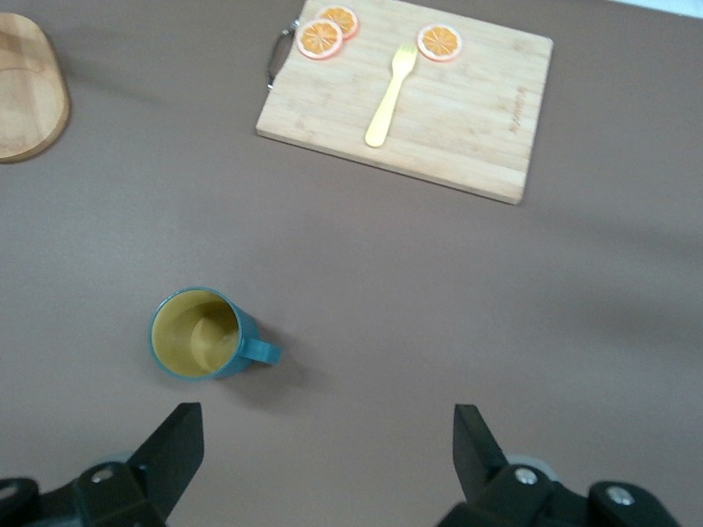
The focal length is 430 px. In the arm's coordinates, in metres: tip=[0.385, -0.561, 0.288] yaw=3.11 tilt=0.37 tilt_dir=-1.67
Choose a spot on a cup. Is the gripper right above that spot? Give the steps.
Cup: at (203, 337)
Going straight down, the gripper lands at: (340, 406)
Error right in the image ≈ -0.143 m
Error up in the image ≈ 0.072 m
Image right, in the arm's axes = (cos(yaw), sin(yaw)) = (cos(3.11), sin(3.11)) = (-1.000, 0.032)
Image up, in the arm's axes = (-sin(yaw), cos(yaw)) = (-0.032, -1.000)
Move = error right · image right + error up · image up = -0.143 · (-1.000, 0.032) + 0.072 · (-0.032, -1.000) = (0.141, -0.077) m
Target = tip + move = (0.385, -0.561) + (0.141, -0.077) = (0.526, -0.638) m
Distance to move = √(0.141² + (-0.077)²) = 0.161 m
Lined up (within 0.02 m)? 0.161 ≥ 0.02, so no
